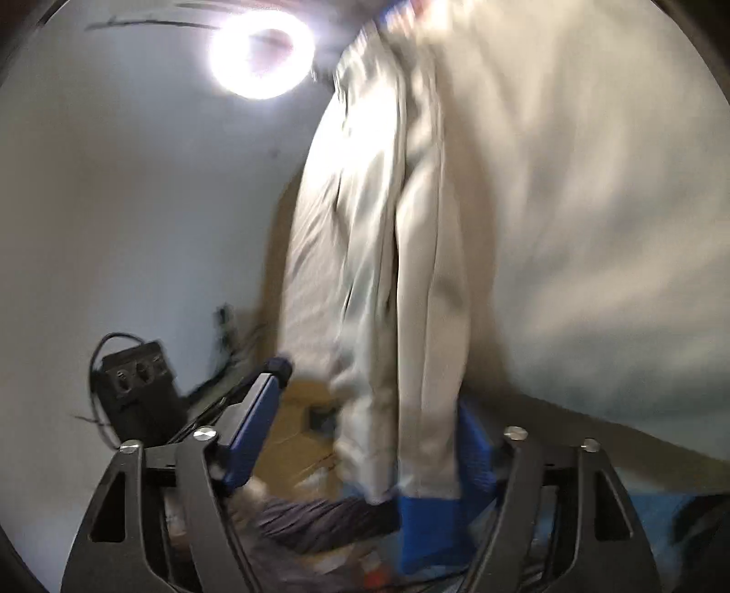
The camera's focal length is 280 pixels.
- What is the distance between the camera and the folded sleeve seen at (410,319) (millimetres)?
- 107 millimetres
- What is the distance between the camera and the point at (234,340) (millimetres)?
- 2363 millimetres
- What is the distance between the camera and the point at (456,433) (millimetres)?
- 104 millimetres
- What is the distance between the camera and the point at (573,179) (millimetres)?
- 72 millimetres
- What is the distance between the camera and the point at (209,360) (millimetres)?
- 2250 millimetres
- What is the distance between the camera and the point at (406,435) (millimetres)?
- 108 millimetres
